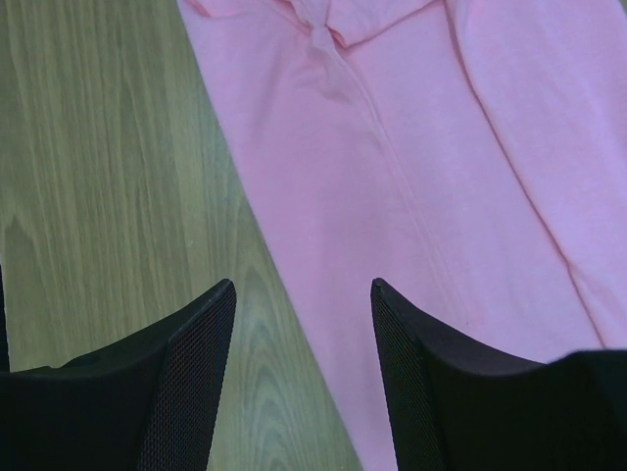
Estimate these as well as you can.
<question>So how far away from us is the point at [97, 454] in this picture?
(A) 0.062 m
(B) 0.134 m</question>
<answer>(A) 0.062 m</answer>
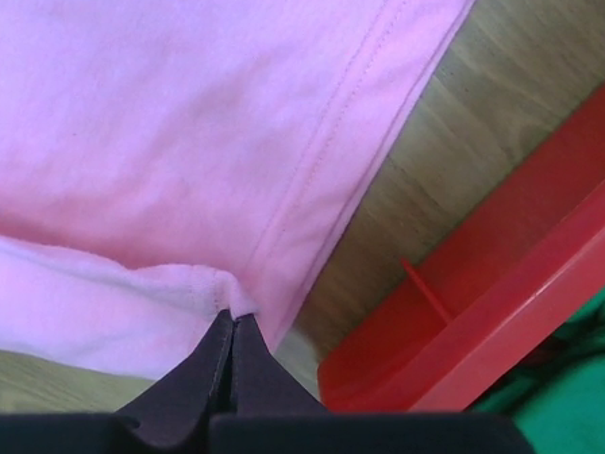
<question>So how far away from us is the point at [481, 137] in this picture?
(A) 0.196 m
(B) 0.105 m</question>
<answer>(A) 0.196 m</answer>
